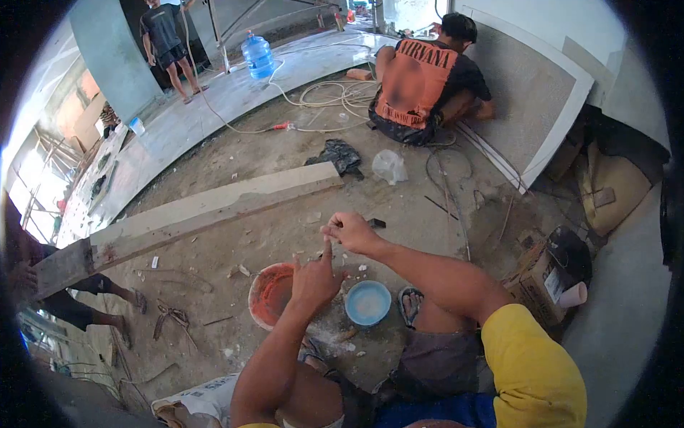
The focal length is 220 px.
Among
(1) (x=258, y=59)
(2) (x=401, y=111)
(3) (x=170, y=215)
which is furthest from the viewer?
(1) (x=258, y=59)

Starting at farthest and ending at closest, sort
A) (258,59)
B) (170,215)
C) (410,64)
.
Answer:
1. (258,59)
2. (410,64)
3. (170,215)

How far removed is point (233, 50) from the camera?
2.52 metres

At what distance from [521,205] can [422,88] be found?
80.3 cm

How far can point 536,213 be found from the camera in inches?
34.42

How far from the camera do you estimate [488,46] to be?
649 millimetres

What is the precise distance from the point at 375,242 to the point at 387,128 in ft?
2.74

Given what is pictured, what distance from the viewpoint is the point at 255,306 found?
0.71 metres

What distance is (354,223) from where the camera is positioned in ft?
1.37

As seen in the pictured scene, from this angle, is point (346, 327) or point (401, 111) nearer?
point (346, 327)

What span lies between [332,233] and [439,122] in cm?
85.0

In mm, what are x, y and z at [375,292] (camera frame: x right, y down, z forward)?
(123, 290, 781)

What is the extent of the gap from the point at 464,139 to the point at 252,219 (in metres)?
1.31

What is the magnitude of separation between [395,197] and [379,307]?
520mm

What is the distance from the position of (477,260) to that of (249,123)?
5.530 feet

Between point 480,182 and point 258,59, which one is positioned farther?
point 258,59

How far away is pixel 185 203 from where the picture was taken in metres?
0.65

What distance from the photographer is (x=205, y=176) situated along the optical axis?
126.7 cm

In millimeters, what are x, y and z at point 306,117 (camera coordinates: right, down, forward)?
(-241, -664, 1407)

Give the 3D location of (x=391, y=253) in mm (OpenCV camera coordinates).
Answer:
(86, 69, 376)

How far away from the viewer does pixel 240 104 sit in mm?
1607

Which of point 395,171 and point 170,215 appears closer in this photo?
point 170,215

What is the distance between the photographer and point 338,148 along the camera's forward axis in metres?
1.20
